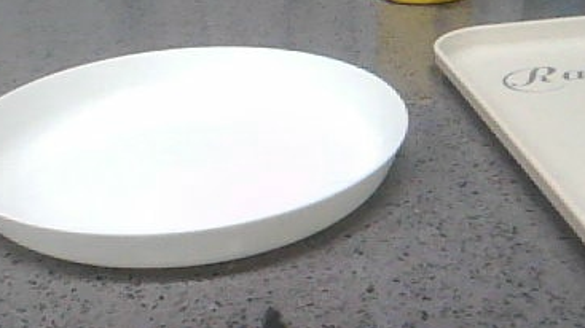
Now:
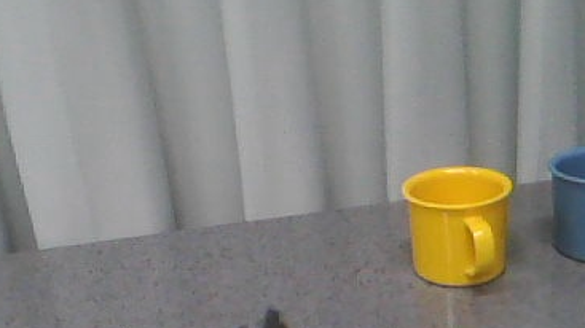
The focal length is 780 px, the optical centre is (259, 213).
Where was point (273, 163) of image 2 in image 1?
out of view
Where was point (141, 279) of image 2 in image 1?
[81, 2]
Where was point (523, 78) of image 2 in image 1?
out of view
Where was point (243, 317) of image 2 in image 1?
[189, 26]
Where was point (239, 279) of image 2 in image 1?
[189, 2]
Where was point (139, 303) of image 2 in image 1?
[77, 17]
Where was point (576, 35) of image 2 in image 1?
out of view
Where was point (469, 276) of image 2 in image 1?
out of view
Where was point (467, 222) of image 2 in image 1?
out of view
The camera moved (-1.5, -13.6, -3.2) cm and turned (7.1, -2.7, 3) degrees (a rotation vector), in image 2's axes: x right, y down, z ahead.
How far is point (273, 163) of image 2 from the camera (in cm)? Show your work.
Match in image 1: out of view, so can't triangulate
Depth by eye ~ 72.5 cm
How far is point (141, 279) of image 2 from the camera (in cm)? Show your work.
Match in image 1: (81, 2)
Lens distortion: small
Without the rotation = (81, 2) rotated by (-7.1, 2.7, -3) degrees = (115, 113)
Shift in y = 113 - 279 = -166 px
Pixels from centre = 113 - 213 = -100 px
Depth = (focal length * move down - pixels from centre * move ahead) / shift = (780 * (-13.6) - (-100) * (-3.2)) / (-166) = (-10608 - 320) / (-166) = -10928 / (-166) = 65.8 cm
